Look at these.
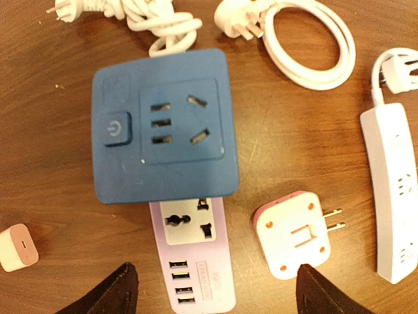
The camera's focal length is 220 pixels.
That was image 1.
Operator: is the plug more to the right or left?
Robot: right
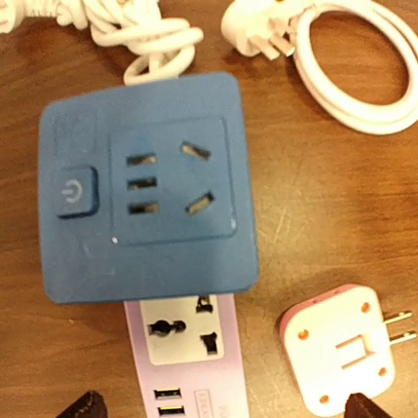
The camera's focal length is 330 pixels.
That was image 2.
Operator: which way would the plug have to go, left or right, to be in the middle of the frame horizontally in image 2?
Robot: left
